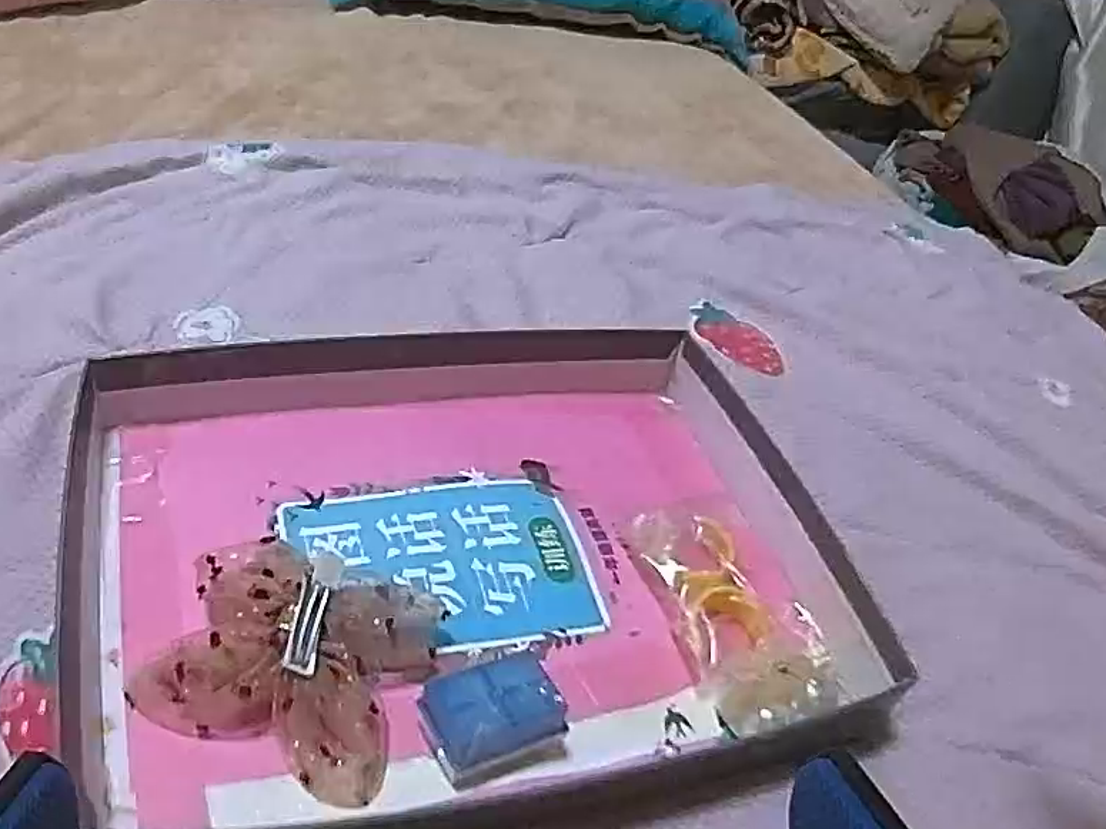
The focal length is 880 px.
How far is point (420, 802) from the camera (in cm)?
28.4
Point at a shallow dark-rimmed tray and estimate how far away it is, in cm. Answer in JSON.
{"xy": [89, 612], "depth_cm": 30.8}
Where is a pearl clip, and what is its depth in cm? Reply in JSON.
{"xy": [781, 685], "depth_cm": 30.4}
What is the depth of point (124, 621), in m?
0.32
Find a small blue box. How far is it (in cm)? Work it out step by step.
Pixel: (495, 719)
Edges: (428, 740), (559, 690)
Size in pixels = √((559 − 428)² + (740 − 690)²) = 140 px
Real size ≈ 4.7 cm
Distance = focal length × real size / size in pixels = 880 × 4.7 / 140 = 29.5 cm
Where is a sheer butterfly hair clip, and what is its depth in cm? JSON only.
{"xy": [274, 669], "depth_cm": 28.7}
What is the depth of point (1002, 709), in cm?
33.1
